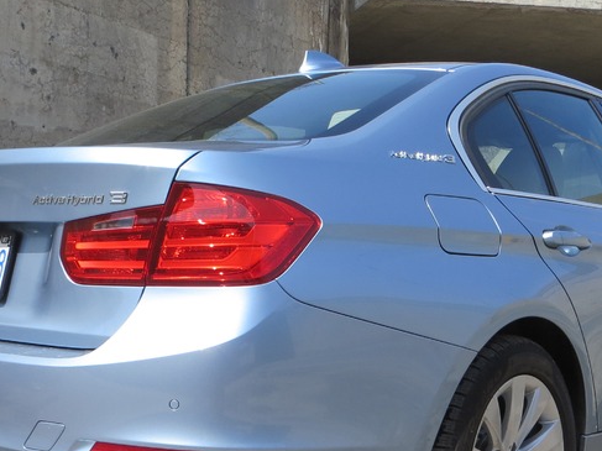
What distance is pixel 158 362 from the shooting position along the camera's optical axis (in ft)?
7.07

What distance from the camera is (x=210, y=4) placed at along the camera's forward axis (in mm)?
12587

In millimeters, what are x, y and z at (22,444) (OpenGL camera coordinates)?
(-640, -504, -2298)

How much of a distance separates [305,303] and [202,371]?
276mm

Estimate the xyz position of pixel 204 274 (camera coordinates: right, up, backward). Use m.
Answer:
(-0.21, -0.11, -2.21)

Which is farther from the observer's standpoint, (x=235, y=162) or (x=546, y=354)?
(x=546, y=354)

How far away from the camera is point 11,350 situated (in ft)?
7.89

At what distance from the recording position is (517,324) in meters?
2.79

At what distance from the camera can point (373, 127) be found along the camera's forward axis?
2673 mm

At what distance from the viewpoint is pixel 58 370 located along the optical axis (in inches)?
89.1

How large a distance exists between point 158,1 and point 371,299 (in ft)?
31.8

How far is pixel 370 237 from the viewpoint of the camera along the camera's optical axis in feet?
7.85

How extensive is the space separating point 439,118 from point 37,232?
3.81 feet

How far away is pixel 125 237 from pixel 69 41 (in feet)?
26.9

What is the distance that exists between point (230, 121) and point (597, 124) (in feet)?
4.94

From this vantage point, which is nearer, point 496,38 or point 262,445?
point 262,445

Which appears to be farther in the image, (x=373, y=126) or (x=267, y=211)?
(x=373, y=126)

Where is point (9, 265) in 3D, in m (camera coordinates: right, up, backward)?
(-0.73, -0.10, -2.52)

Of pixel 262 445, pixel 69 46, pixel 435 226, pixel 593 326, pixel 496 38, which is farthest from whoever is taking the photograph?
pixel 496 38

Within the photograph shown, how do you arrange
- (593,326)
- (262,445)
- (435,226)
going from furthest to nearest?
(593,326)
(435,226)
(262,445)

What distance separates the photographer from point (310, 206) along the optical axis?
2.31m

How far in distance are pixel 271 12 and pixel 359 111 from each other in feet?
38.0

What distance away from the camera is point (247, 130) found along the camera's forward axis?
283 centimetres
